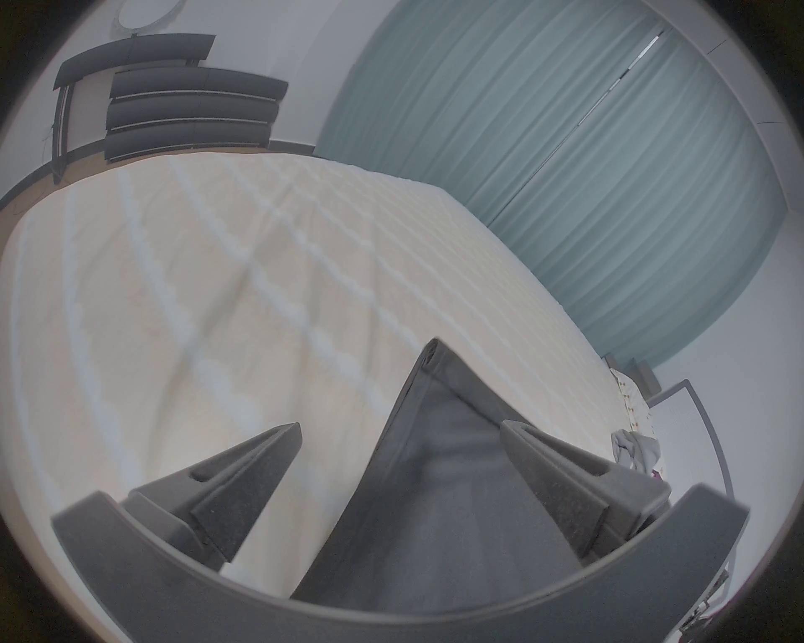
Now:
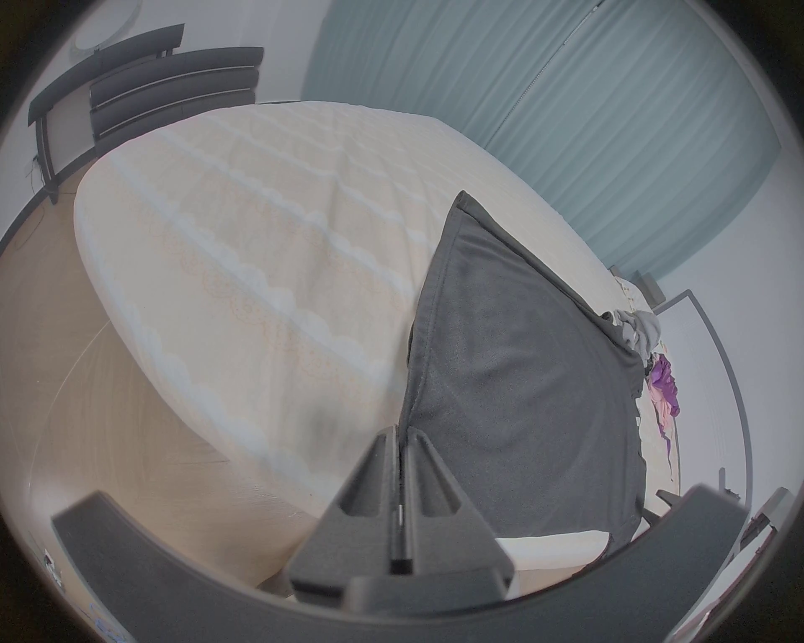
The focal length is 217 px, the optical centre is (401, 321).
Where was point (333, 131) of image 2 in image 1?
[268, 208]
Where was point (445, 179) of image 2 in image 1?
[421, 296]
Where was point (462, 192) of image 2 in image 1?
[437, 344]
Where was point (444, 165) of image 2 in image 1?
[428, 264]
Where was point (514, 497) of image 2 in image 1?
out of view
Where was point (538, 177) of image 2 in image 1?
[540, 259]
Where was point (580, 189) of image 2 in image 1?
[583, 274]
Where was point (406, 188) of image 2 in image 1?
[332, 343]
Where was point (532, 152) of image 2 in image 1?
[537, 231]
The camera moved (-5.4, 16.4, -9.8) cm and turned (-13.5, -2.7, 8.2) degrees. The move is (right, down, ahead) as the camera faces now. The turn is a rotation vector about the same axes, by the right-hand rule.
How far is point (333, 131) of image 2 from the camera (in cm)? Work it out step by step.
In image 1: (268, 208)
Lens distortion: too large to triangulate
Estimated depth ≈ 28.7 cm
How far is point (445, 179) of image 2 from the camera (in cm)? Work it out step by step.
In image 1: (421, 296)
Lens distortion: too large to triangulate
Estimated depth ≈ 35.5 cm
